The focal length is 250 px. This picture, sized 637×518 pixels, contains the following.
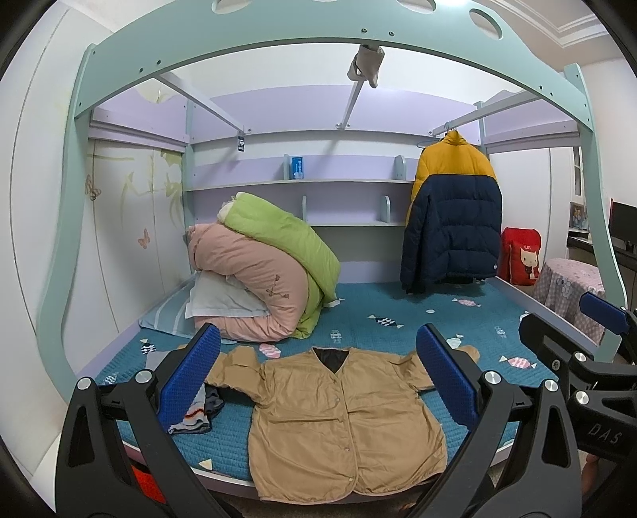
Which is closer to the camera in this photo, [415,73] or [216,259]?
[216,259]

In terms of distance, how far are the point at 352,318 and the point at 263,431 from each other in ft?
2.469

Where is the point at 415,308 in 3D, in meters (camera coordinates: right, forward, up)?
(0.544, 1.242, -0.269)

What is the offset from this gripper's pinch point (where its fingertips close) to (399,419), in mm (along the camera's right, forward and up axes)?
(236, 420, -417)

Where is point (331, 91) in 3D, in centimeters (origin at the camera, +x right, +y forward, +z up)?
(10.5, 137.0, 113.8)

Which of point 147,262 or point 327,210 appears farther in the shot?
point 327,210

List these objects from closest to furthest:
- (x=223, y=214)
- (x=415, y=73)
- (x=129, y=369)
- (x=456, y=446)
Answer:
(x=456, y=446)
(x=129, y=369)
(x=223, y=214)
(x=415, y=73)

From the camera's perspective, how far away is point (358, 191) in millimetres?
1512

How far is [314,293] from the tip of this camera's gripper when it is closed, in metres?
0.973

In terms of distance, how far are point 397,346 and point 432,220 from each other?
76.3 centimetres

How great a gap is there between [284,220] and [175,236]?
2.548 feet

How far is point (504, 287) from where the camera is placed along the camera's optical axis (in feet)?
4.126

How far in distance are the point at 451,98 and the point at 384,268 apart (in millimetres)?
1428

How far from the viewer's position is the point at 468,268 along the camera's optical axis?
129.3 centimetres

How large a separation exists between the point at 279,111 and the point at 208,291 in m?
1.224

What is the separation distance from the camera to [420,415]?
0.543 metres

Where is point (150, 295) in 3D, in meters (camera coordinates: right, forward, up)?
(-0.899, 1.100, -0.194)

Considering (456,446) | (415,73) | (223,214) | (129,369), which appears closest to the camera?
(456,446)

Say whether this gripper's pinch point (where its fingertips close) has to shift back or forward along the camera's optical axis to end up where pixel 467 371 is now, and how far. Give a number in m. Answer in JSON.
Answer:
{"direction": "back", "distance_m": 0.056}

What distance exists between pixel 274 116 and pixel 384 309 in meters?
1.395

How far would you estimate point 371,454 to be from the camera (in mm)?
462

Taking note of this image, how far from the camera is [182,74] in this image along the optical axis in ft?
3.984

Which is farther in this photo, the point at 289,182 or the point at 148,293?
the point at 289,182

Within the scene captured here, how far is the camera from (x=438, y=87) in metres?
1.326

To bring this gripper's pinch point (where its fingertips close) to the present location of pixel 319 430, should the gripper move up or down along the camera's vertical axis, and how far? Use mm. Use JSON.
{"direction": "down", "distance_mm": 436}

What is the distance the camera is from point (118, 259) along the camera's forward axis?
874mm

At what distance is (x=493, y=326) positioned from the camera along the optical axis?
0.960 m
